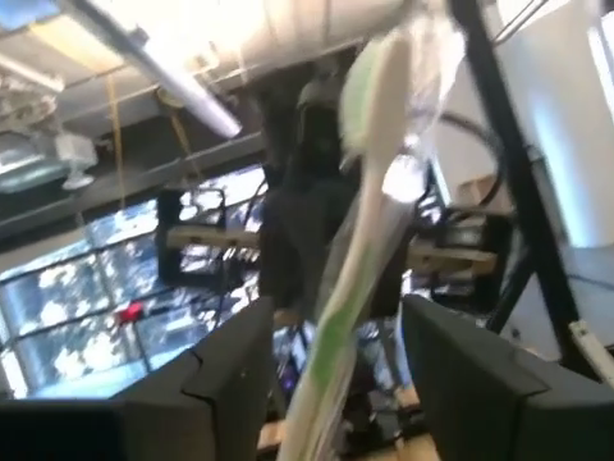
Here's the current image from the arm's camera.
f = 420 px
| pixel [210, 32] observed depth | 339 cm |
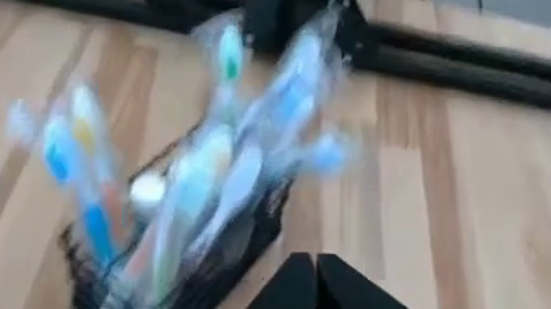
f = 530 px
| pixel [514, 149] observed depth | 56 cm |
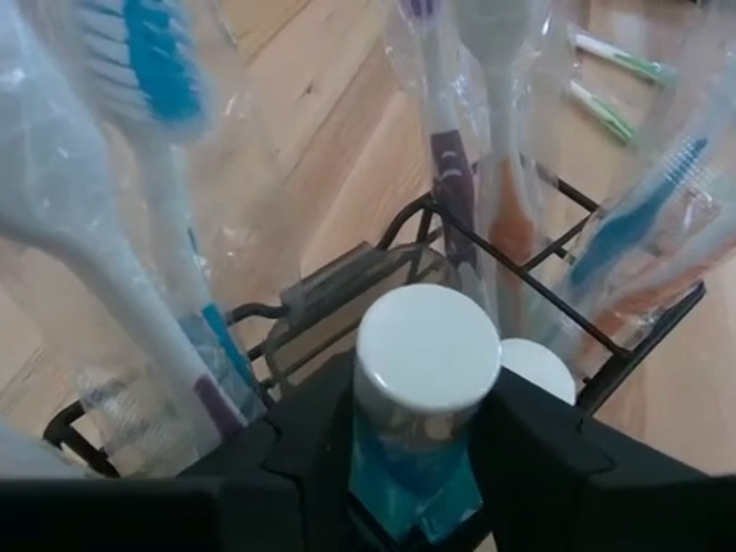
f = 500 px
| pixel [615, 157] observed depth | 33 cm |
